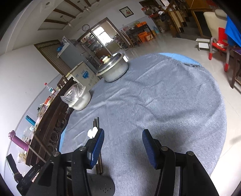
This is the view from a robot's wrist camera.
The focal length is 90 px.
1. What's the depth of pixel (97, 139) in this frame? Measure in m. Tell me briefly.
Pixel (97, 139) lies at roughly 0.095m from the camera.
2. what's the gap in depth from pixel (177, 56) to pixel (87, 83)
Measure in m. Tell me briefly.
Relative to the camera, pixel (87, 83) is deeper than pixel (177, 56) by 1.615m.
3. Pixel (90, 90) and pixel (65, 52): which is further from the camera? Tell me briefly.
Between pixel (90, 90) and pixel (65, 52), the more distant from the lens is pixel (65, 52).
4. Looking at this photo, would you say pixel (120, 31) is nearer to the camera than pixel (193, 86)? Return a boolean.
False
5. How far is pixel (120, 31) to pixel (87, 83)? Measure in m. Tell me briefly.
Pixel (120, 31) and pixel (87, 83) sit about 3.425m from each other.
